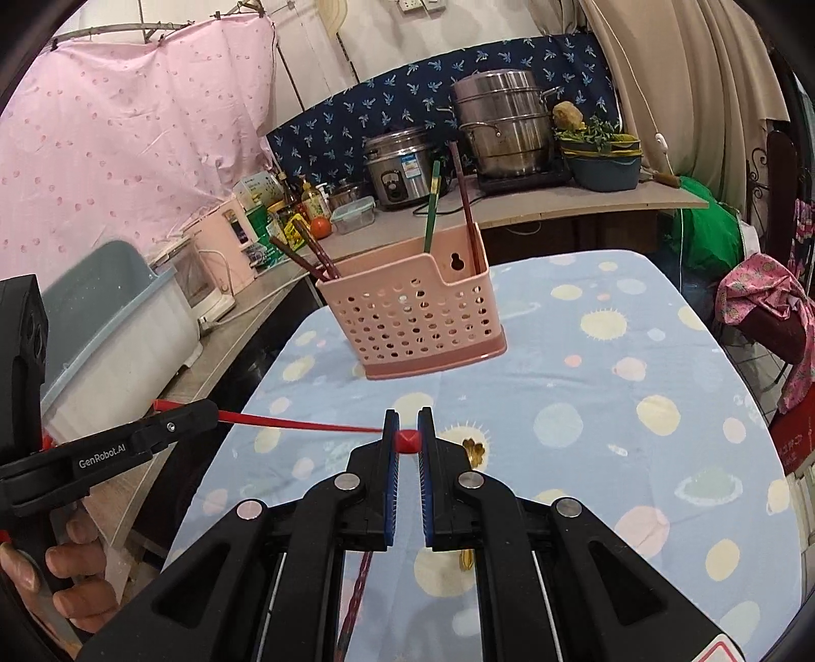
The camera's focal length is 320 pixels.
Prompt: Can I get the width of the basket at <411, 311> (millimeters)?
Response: I'd estimate 179 millimeters.

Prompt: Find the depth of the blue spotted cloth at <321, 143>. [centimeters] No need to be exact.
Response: I'd estimate 112 centimeters.

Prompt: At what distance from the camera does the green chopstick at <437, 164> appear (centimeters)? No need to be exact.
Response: 30 centimeters or so.

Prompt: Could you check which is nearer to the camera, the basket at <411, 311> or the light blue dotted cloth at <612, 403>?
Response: That's the light blue dotted cloth.

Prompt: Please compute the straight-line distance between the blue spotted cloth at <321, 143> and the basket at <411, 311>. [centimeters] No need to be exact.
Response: 119 centimeters or so.

